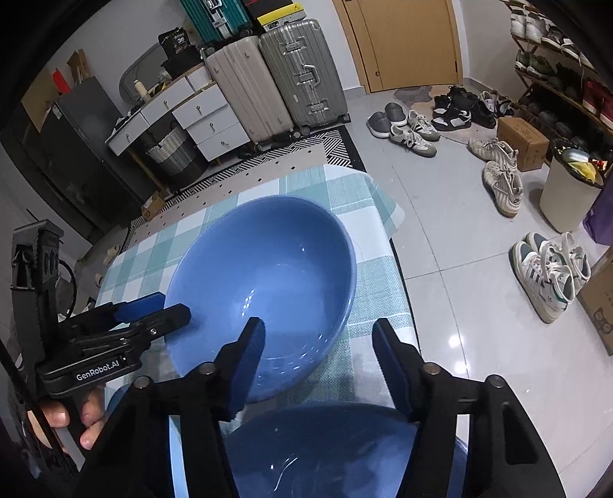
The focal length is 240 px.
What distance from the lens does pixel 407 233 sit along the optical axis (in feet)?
2.410

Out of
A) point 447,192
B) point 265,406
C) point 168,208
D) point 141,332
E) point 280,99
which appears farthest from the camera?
point 168,208

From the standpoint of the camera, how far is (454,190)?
2.489ft

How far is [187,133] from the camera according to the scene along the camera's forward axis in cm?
126.6

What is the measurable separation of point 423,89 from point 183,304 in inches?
80.30

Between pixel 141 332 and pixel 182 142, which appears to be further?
pixel 182 142

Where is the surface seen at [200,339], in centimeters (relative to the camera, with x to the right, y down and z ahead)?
(-10.0, 6.5, 17.5)

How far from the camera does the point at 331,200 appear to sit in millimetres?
287

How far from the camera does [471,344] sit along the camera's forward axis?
1.645 feet

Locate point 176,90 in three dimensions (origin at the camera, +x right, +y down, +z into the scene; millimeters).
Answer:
(-819, -1005, 884)

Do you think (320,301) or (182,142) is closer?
(320,301)

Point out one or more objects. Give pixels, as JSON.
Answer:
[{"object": "bin", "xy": [571, 191]}]

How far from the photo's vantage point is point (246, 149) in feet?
4.457

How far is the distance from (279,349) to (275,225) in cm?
11.2

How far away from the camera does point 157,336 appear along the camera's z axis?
0.450ft

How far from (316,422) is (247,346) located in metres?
0.056

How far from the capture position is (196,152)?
139.3 centimetres

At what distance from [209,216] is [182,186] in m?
1.466
